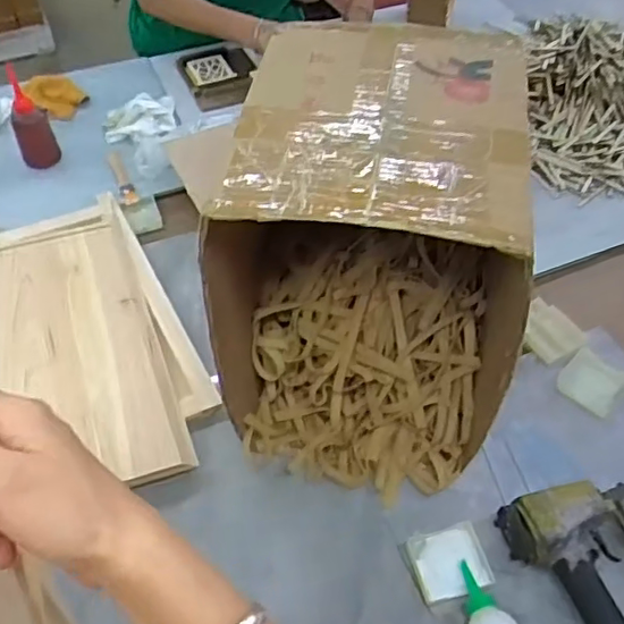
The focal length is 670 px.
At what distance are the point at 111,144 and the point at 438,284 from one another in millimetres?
699

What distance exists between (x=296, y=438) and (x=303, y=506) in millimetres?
79

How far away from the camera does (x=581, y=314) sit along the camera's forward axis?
130.1 centimetres

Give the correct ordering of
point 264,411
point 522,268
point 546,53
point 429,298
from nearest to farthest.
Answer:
point 522,268 → point 429,298 → point 264,411 → point 546,53

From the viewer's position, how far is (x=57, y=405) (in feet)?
2.658

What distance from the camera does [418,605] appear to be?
2.245ft

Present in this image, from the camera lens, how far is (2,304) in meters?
0.886

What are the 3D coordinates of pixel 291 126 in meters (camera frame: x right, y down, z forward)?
(-0.017, -0.154, 0.554)

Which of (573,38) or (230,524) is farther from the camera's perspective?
(573,38)

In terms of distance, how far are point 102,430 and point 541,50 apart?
92.4 centimetres

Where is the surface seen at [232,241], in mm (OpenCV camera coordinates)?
(-72, -64, 599)

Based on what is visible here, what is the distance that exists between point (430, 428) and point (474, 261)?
0.618ft

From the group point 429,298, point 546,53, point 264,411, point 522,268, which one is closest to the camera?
point 522,268

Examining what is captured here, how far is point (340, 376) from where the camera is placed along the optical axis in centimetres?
73.5

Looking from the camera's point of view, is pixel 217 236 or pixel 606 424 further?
pixel 606 424

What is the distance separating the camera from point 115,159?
1131 millimetres

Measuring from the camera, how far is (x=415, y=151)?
53.5cm

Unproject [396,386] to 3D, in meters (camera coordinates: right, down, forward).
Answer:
(0.092, 0.081, 0.724)

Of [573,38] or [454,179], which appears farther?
[573,38]

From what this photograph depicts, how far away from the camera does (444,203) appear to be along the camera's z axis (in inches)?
19.81

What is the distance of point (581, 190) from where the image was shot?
1075 millimetres

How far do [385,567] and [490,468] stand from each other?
0.555 feet

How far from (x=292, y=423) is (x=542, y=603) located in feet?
1.071
